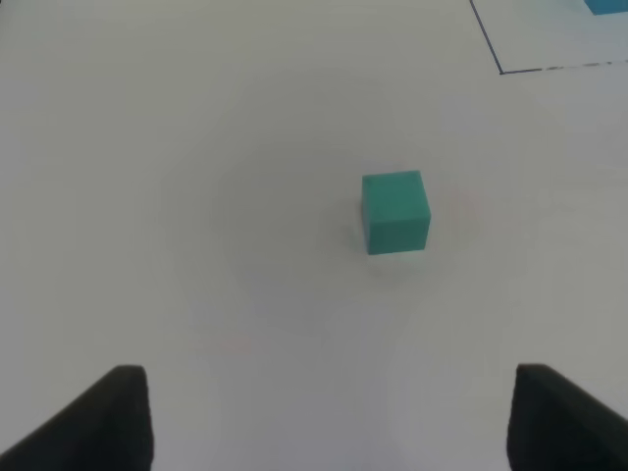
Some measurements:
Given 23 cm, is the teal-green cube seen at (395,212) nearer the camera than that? No.
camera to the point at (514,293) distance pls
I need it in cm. 40.0
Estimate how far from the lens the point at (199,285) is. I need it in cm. 39.8
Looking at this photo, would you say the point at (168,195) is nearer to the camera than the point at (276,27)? Yes.
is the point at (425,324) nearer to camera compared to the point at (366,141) Yes.
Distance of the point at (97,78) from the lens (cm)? 50.8
